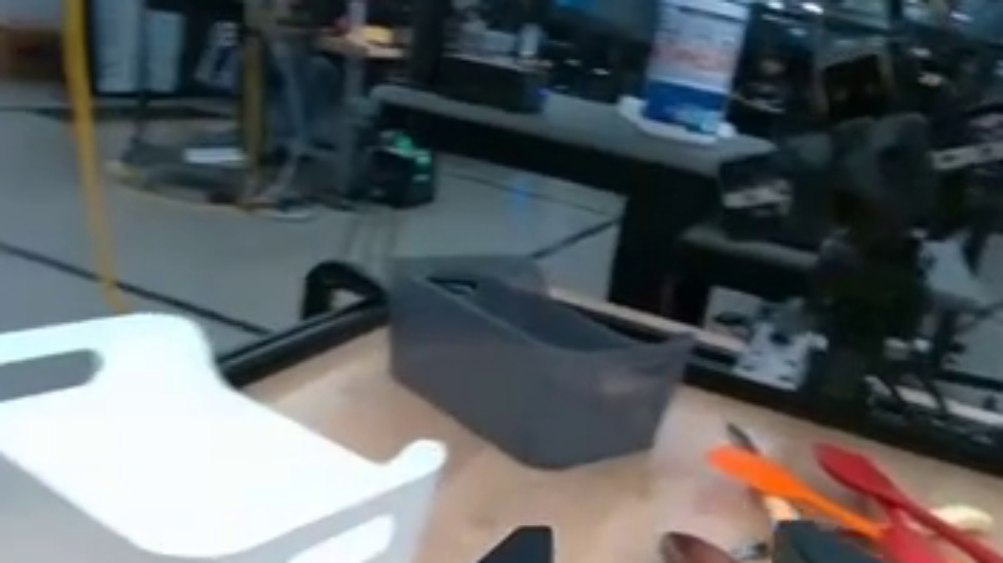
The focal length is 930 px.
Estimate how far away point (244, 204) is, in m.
4.298
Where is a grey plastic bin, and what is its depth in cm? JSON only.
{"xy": [538, 361], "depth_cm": 54.4}
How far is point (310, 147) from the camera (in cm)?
449.6
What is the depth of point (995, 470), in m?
0.720
